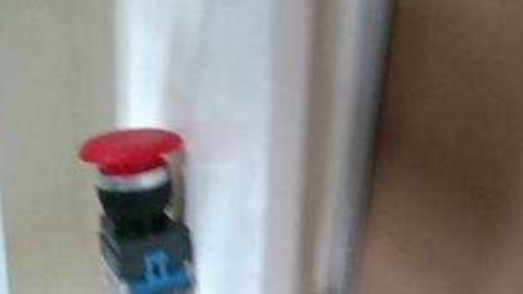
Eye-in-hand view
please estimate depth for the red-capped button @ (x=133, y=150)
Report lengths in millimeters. 275 mm
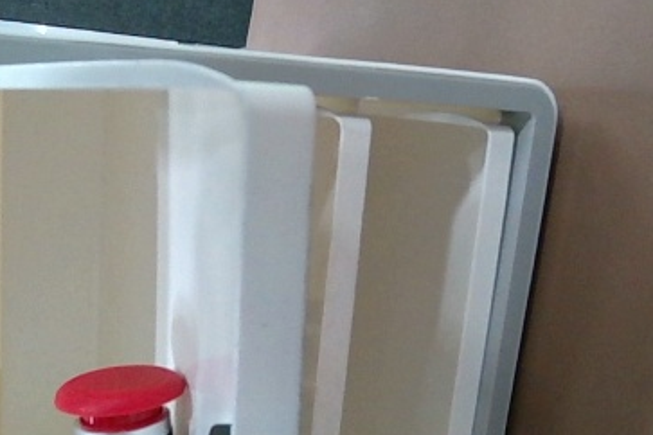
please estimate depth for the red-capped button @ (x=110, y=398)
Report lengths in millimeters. 207 mm
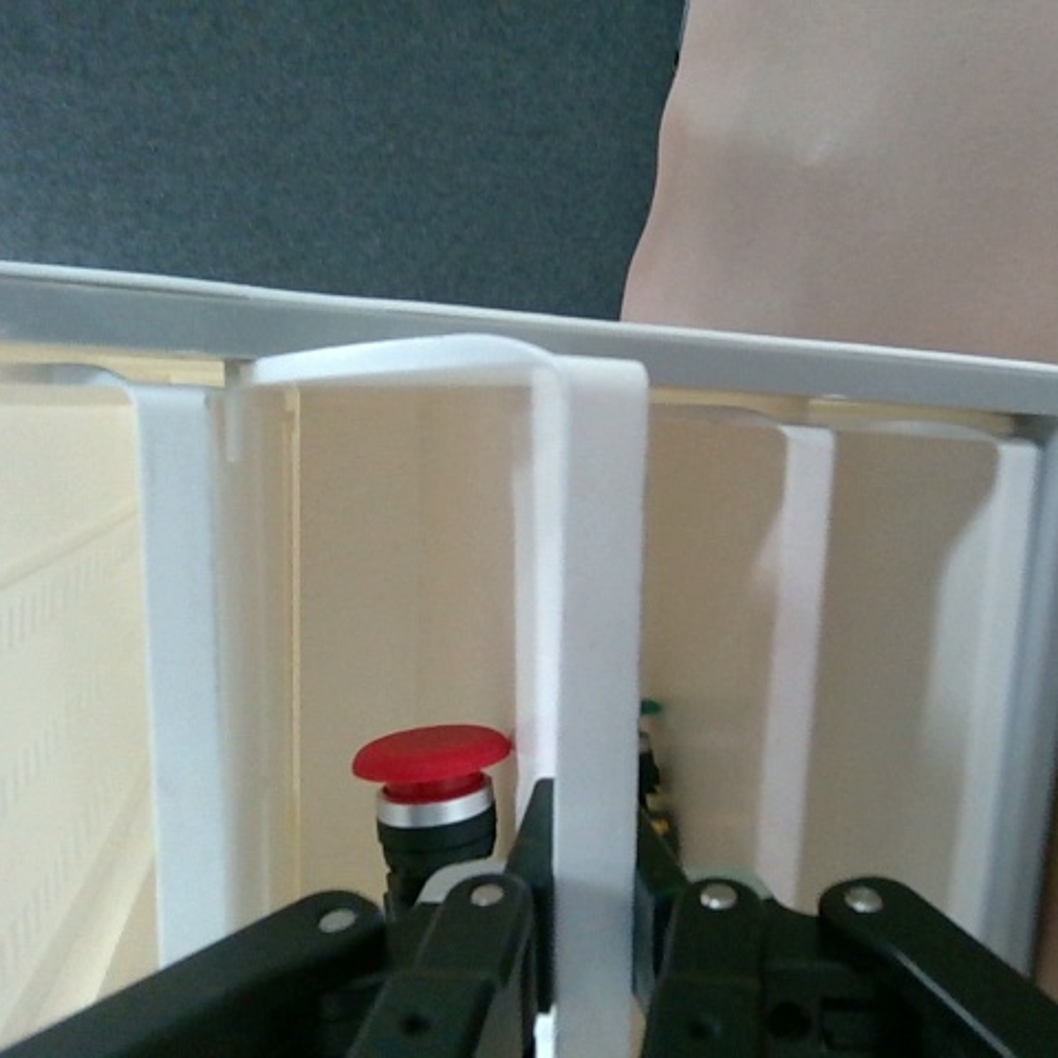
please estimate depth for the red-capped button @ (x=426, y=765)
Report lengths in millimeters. 206 mm
